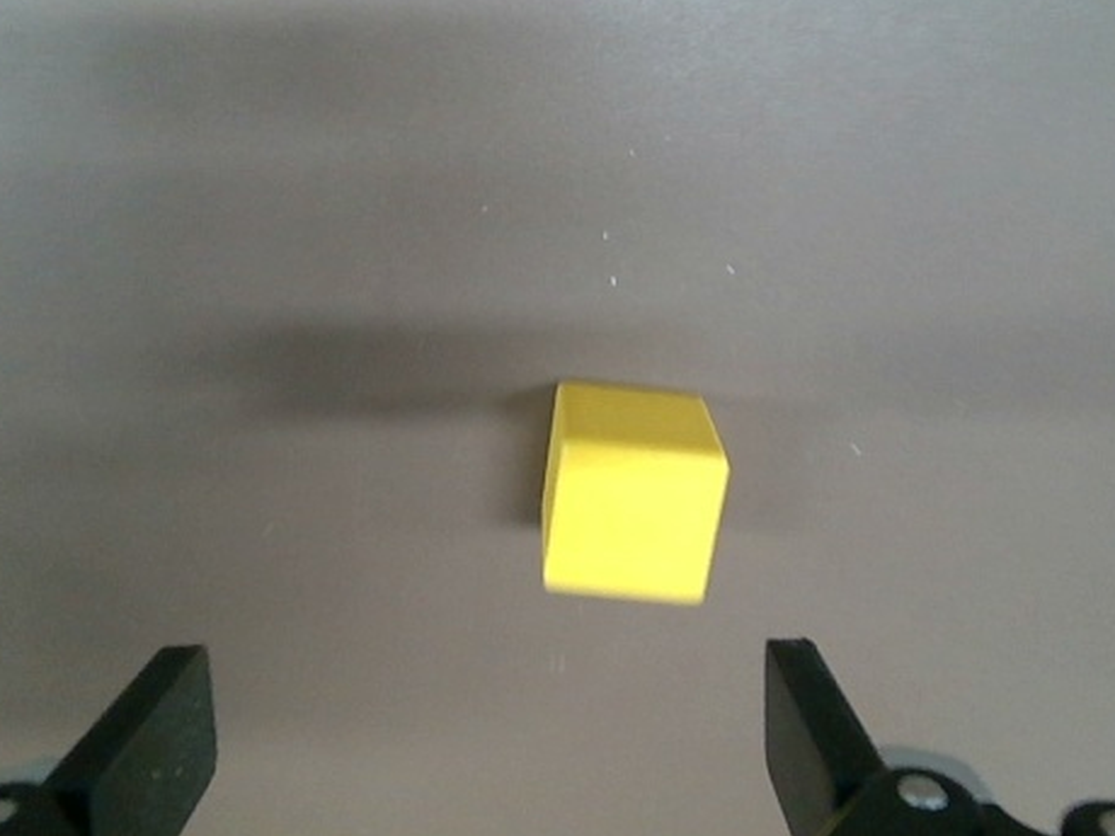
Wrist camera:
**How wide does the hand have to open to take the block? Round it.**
~5 cm

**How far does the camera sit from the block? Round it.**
~27 cm

